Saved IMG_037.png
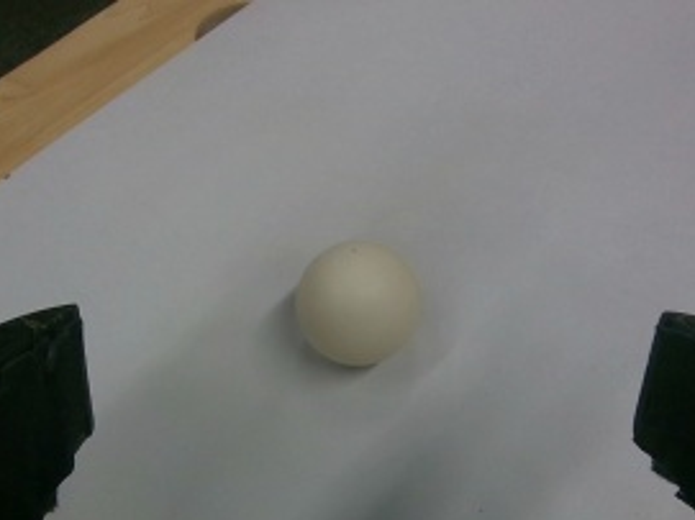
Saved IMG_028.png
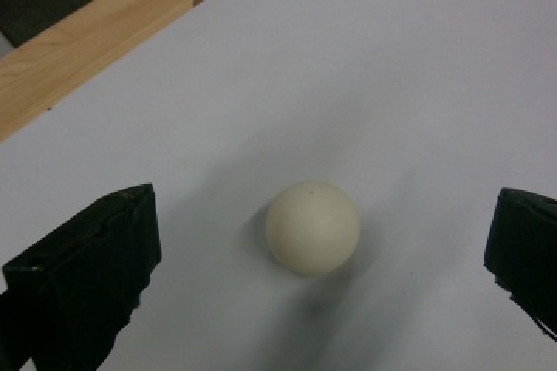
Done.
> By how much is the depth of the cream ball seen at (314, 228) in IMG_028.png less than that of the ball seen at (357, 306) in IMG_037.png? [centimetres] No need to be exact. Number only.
4
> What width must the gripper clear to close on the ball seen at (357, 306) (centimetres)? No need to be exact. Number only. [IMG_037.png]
4
